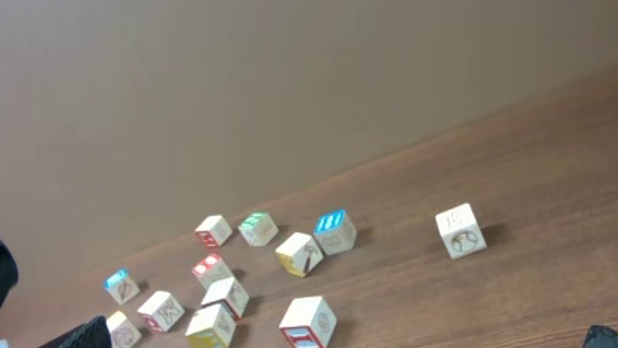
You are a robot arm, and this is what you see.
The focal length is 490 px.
<question>Estimate how far from the lens pixel (60, 299) is.
[a] 164.0 cm [b] 76.8 cm [c] 350.2 cm</question>
<answer>b</answer>
<question>Estimate how far from the lens pixel (339, 125) is.
[a] 36.9 cm [b] 107.8 cm [c] 21.6 cm [d] 63.1 cm</question>
<answer>d</answer>
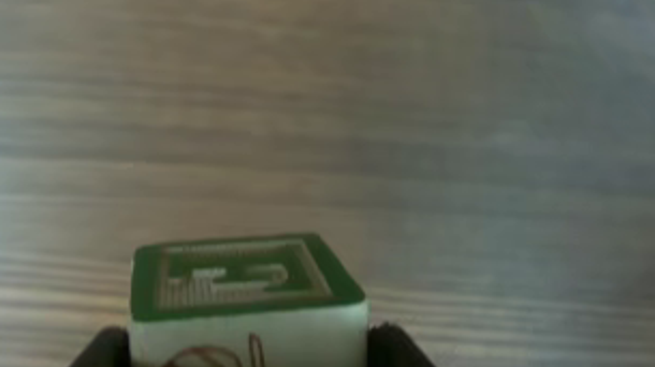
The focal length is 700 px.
<question>Estimate how far from the lens pixel (271, 131) is.
[a] 22.2 cm [b] 11.9 cm [c] 6.3 cm [d] 41.7 cm</question>
<answer>a</answer>
<question>Estimate how far from the lens pixel (359, 183) is.
[a] 23.8 cm [b] 15.6 cm [c] 10.2 cm</question>
<answer>a</answer>
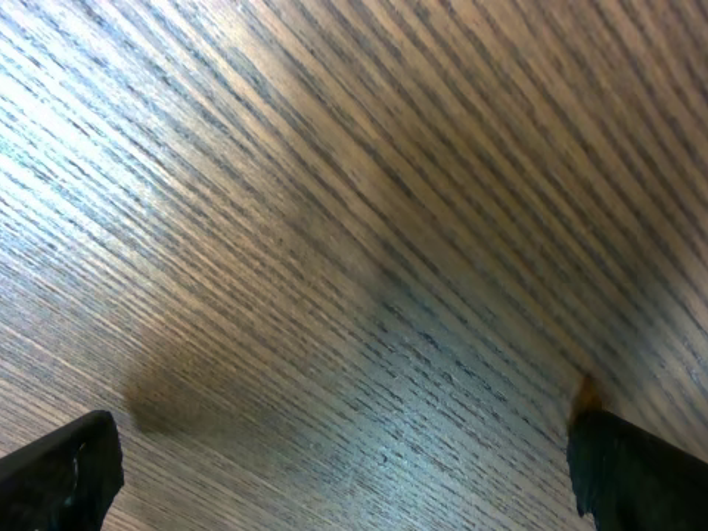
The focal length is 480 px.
<question>Estimate how far from the lens pixel (53, 278) is.
[a] 4.2 cm [b] 8.8 cm [c] 2.0 cm</question>
<answer>b</answer>
<question>Estimate how far from the lens pixel (344, 99) is.
[a] 4.8 cm [b] 10.8 cm [c] 7.2 cm</question>
<answer>c</answer>
